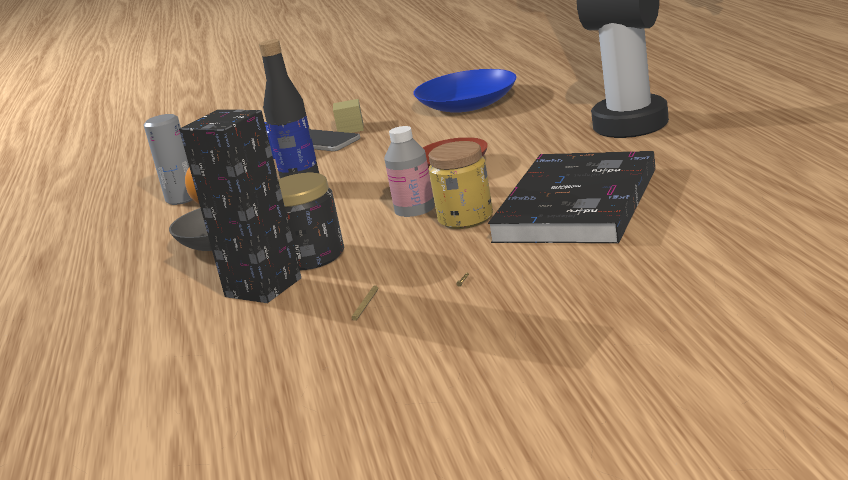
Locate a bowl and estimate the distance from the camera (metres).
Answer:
(465, 89), 1.963 metres

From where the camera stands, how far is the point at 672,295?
3.754 ft

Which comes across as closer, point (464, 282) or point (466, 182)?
point (464, 282)

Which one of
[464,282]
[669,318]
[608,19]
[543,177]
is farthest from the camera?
[608,19]

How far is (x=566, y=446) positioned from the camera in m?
0.930

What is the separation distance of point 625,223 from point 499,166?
32.3 centimetres

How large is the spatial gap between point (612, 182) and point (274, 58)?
52.1 cm

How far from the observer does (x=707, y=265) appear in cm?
119.3

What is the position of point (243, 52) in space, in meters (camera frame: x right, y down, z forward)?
(-0.440, -0.458, 2.633)

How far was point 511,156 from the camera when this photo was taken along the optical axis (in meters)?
1.625

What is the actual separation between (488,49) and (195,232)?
36.94 inches

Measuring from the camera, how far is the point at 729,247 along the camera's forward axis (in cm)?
122.4

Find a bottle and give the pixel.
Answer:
[286, 116]

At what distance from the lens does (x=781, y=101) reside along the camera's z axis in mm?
1645

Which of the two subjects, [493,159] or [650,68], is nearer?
[493,159]

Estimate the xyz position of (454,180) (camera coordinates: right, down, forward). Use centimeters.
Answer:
(3.9, -7.6, 137.1)

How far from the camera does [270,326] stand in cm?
123.9

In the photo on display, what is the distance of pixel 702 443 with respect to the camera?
90.1 centimetres

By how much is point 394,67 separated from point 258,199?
3.391 ft
